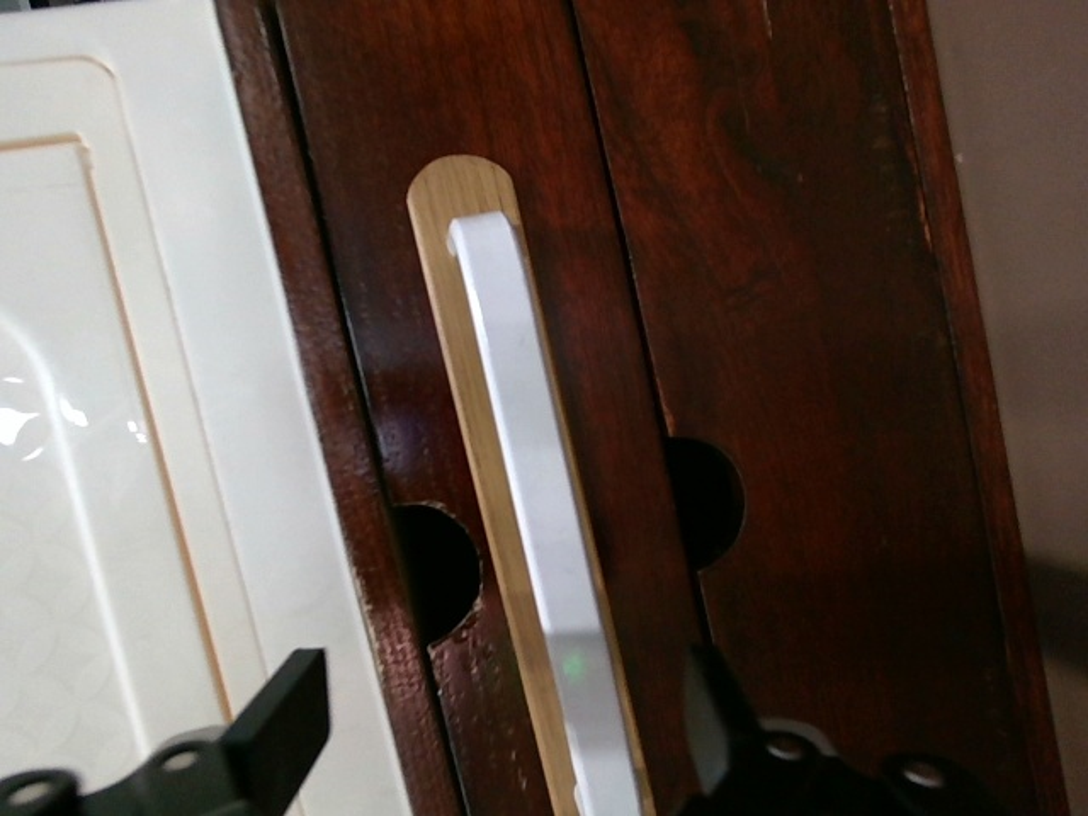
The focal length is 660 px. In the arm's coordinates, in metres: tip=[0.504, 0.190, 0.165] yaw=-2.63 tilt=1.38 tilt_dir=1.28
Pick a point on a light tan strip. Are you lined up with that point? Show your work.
Light tan strip: at (492, 510)
Going straight down, the gripper lands at: (1067, 471)
Error right in the picture: about -0.032 m
Error up in the picture: about 0.003 m
Picture right, in the arm's axes = (cos(yaw), sin(yaw)) = (cos(-2.63), sin(-2.63)) = (-0.872, -0.490)
Picture up, in the arm's axes = (-sin(yaw), cos(yaw)) = (0.490, -0.872)
Move = error right * picture right + error up * picture up = -0.032 * (-0.872, -0.490) + 0.003 * (0.490, -0.872) = (0.029, 0.013) m
Target = tip + move = (0.504, 0.190) + (0.029, 0.013) = (0.533, 0.203) m
Length of the move = sqrt(0.029^2 + 0.013^2) = 0.032 m
Lined up (within 0.02 m)? 0.032 >= 0.02, so no
